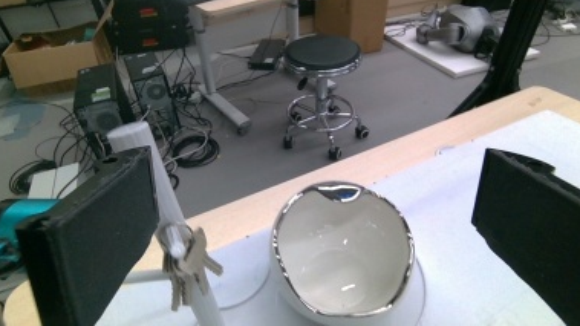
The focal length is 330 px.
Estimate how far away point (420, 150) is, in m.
0.56
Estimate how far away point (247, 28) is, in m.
1.90
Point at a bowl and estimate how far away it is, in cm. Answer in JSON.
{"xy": [343, 260], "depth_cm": 35.6}
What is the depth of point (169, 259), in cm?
20.0
